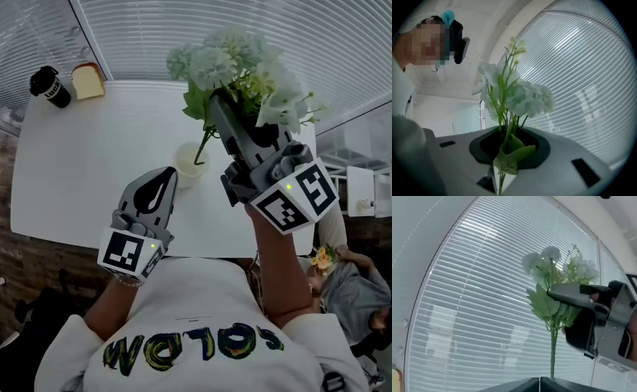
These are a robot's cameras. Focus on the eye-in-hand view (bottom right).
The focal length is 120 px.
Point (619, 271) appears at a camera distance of 46.7 inches.
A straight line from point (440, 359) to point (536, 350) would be 16.6 inches long.
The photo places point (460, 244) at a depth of 20.9 inches.
